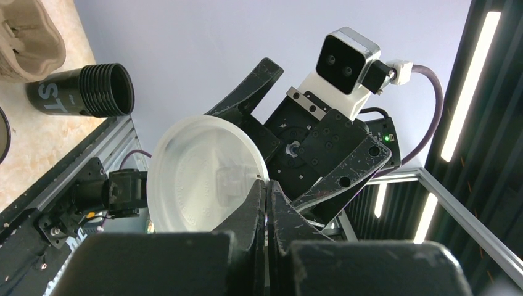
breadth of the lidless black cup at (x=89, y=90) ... 72mm
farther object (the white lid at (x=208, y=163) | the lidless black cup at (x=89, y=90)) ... the lidless black cup
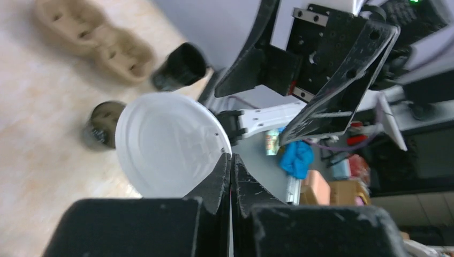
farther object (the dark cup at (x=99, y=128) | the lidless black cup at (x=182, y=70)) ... the lidless black cup
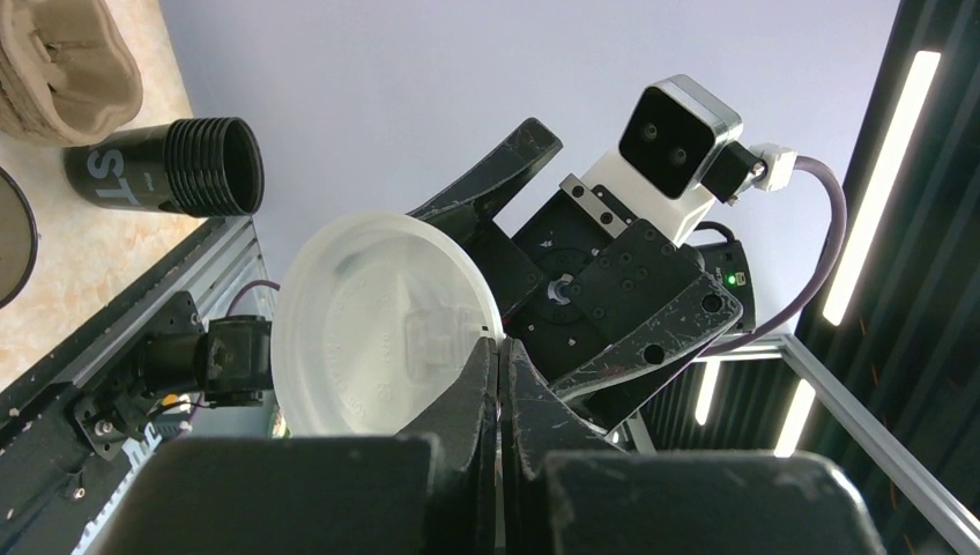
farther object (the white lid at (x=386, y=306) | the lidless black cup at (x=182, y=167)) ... the lidless black cup
